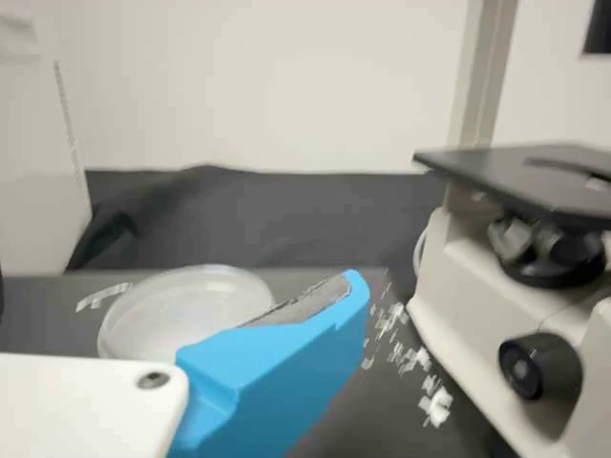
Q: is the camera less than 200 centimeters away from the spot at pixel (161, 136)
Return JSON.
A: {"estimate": true}
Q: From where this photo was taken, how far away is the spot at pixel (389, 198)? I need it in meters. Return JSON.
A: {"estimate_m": 0.88}
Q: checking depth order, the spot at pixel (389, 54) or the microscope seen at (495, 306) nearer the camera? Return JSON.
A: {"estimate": "microscope seen at (495, 306)"}
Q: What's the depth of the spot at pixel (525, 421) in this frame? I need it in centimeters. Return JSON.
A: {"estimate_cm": 31}
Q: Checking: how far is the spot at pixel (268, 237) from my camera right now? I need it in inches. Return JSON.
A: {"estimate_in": 27}
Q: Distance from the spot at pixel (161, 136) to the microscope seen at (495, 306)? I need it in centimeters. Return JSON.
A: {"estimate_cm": 92}
